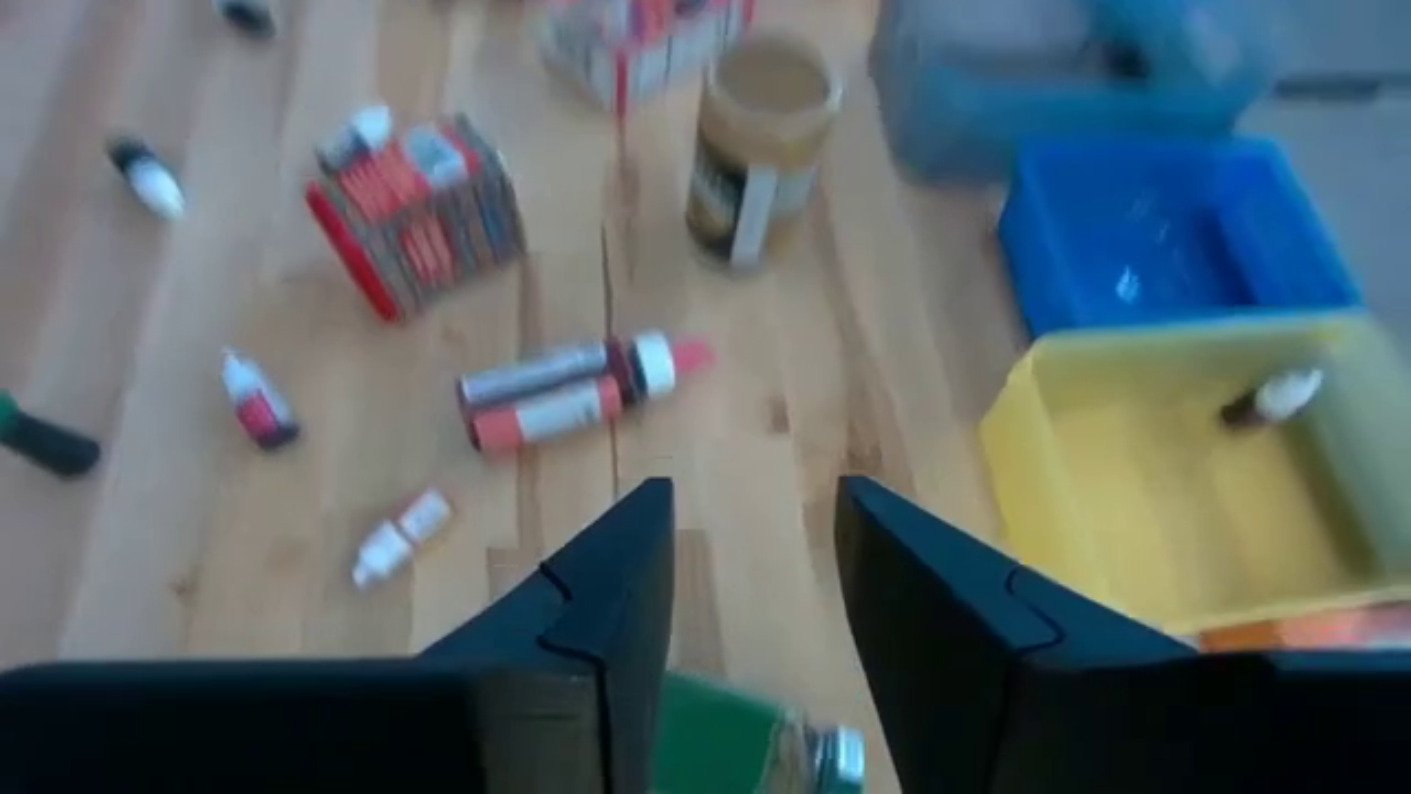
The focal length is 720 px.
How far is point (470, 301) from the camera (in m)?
0.365
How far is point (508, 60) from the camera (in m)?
0.437
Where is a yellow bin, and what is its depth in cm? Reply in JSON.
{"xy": [1213, 528], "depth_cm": 35.3}
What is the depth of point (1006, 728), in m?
0.061
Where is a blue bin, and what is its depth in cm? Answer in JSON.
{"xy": [1158, 230], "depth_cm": 42.9}
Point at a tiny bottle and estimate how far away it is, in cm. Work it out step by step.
Position in the image: (404, 532)
Edges: (355, 581), (442, 494)
Size in the image = sqrt((442 - 355)**2 + (581 - 494)**2) = 123 px
True size ~ 4.8 cm
Distance from the camera = focal length * true size / size in the image = 720 * 4.8 / 123 = 28.1 cm
